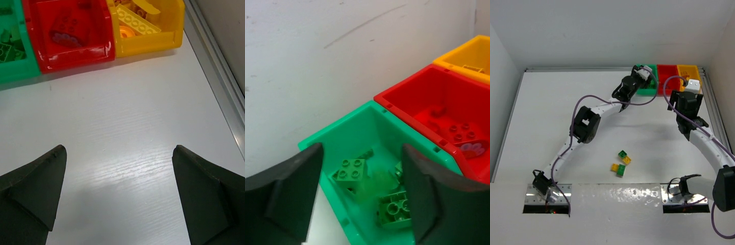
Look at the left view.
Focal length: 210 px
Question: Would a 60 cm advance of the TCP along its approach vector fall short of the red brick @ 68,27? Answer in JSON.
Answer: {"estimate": false}

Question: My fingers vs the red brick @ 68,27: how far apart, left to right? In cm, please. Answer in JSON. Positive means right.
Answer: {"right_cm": -8.3}

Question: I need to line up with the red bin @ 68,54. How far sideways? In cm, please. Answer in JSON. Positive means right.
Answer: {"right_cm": -7.8}

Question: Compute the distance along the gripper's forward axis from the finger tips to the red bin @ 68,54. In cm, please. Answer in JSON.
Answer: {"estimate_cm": 20.7}

